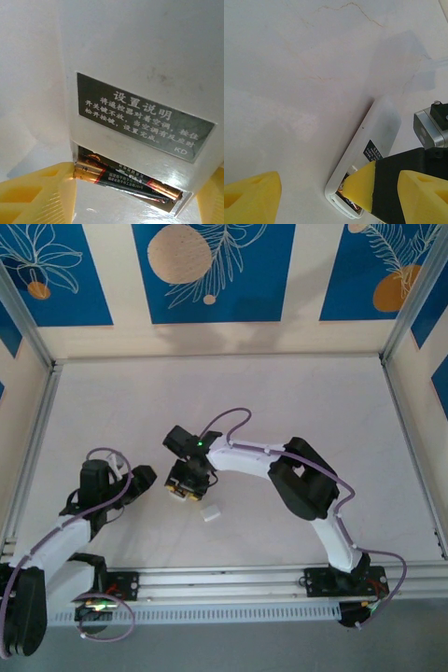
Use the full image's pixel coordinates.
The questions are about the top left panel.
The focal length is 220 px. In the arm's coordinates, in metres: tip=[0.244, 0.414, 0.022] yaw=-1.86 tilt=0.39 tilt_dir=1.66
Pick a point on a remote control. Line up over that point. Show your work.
Remote control: at (181, 46)
Spot straight below the gripper: (138, 173)
Error right in the picture ≈ 0.012 m
Error up in the picture ≈ 0.063 m
Picture right, in the arm's axes = (cos(yaw), sin(yaw)) = (cos(-1.86), sin(-1.86)) = (-0.285, -0.958)
Picture up, in the arm's axes = (-sin(yaw), cos(yaw)) = (0.958, -0.285)
Move = error right * picture right + error up * picture up = 0.012 * (-0.285, -0.958) + 0.063 * (0.958, -0.285) = (0.057, -0.029) m
New position = tip + move = (0.244, 0.414) + (0.057, -0.029) = (0.301, 0.385) m
Distance to move = sqrt(0.057^2 + (-0.029)^2) = 0.064 m
Lined up to begin with (within 0.02 m)? 0.064 >= 0.02, so no
